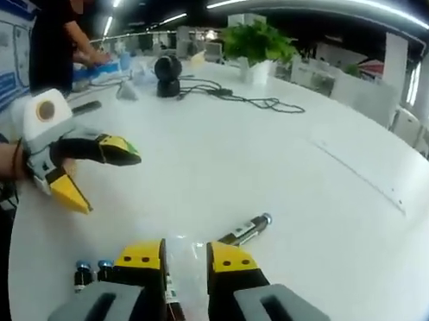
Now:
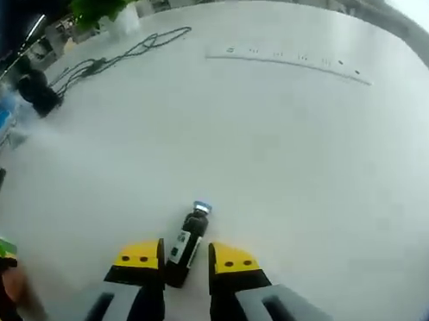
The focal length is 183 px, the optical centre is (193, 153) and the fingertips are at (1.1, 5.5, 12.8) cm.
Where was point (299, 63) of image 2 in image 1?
[367, 179]
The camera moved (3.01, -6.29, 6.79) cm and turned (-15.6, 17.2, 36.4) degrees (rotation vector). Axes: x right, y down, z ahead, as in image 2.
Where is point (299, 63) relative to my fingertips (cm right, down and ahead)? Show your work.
In image 1: (367, 179)
Lens distortion: too large to triangulate
Estimated depth ≈ 22.0 cm
Right of the camera ≈ 16.2 cm
Down from the camera ≈ -13.8 cm
From the fingertips = (right, down, depth) − fingertips = (16.2, -13.8, 22.0) − (1.1, 5.5, 12.8) = (15.1, -19.3, 9.2) cm
Between the fingers? no
